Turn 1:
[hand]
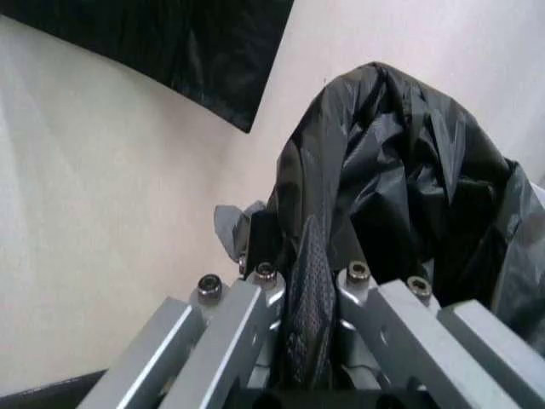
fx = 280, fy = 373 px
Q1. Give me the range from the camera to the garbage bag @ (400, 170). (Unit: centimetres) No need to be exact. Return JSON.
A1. {"result_cm": 15}

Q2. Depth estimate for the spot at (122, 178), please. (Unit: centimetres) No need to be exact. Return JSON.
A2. {"result_cm": 30}

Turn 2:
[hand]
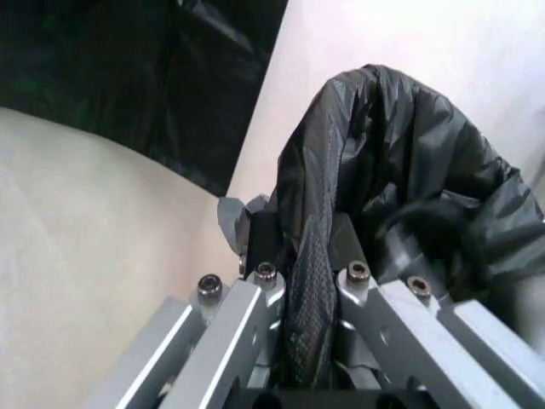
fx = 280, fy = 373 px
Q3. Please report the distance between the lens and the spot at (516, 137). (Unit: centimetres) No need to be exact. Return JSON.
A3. {"result_cm": 66}

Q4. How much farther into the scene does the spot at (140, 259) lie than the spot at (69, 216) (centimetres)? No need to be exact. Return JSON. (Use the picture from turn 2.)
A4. {"result_cm": 6}

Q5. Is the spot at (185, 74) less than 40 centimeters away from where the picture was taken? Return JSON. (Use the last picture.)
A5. {"result": true}

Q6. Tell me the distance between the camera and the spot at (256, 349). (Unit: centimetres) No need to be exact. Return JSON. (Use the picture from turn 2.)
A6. {"result_cm": 8}

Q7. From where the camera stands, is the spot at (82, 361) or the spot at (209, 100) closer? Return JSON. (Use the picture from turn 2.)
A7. {"result": "spot at (209, 100)"}

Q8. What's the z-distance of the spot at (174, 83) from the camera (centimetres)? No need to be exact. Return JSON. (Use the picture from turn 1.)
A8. {"result_cm": 24}

